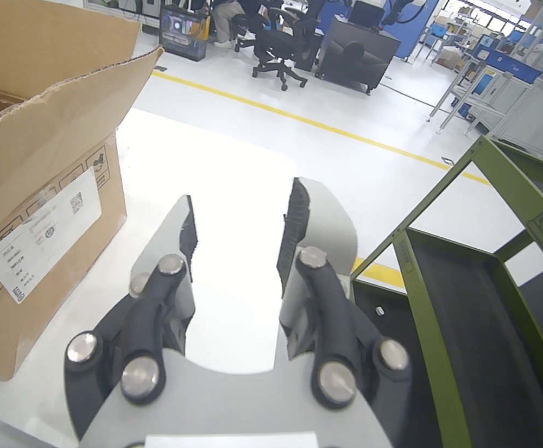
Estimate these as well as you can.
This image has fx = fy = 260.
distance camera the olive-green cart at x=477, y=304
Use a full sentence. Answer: Along the camera's viewing axis, the olive-green cart at x=477, y=304 is 830 mm out.
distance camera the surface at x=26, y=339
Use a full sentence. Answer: Along the camera's viewing axis, the surface at x=26, y=339 is 270 mm out.
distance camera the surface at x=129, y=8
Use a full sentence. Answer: Along the camera's viewing axis, the surface at x=129, y=8 is 2863 mm out.
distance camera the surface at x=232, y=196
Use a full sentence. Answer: Along the camera's viewing axis, the surface at x=232, y=196 is 583 mm out.
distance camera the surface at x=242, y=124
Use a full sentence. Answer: Along the camera's viewing axis, the surface at x=242, y=124 is 2271 mm out.
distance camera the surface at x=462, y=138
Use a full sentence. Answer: Along the camera's viewing axis, the surface at x=462, y=138 is 3652 mm out.
